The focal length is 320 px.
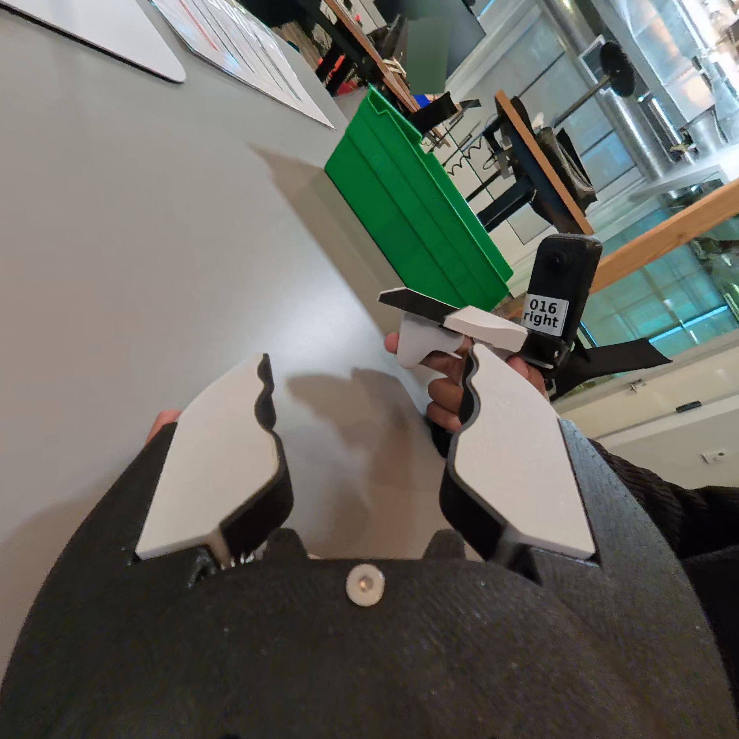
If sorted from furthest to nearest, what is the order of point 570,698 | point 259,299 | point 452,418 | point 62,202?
point 452,418 > point 259,299 > point 62,202 > point 570,698

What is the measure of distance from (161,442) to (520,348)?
0.19 meters

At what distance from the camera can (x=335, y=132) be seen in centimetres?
54.7

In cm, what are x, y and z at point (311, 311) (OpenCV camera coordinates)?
(-4.5, -4.6, 24.5)

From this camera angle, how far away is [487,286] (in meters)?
0.37

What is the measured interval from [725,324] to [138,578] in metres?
6.45

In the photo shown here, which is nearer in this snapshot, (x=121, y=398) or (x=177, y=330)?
(x=121, y=398)

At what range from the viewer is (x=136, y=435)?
12.4 centimetres

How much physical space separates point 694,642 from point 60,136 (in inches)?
11.23

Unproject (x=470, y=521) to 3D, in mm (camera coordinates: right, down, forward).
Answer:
(22, 33, 69)

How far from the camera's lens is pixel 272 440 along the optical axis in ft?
0.26

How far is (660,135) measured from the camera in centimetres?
427.1

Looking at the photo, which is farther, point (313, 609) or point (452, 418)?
point (452, 418)

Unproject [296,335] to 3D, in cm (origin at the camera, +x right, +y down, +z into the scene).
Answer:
(-5.1, -2.4, 21.9)

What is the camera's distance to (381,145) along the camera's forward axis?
36.7 cm

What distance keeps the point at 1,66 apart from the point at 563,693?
0.31 metres

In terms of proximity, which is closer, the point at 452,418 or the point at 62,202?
the point at 62,202

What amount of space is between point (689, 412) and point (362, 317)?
3261 mm

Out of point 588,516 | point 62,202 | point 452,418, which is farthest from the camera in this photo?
point 452,418

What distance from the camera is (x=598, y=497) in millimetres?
66

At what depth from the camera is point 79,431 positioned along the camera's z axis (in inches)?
4.42

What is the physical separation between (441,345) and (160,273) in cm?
19.3

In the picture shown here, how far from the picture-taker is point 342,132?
1.921 feet
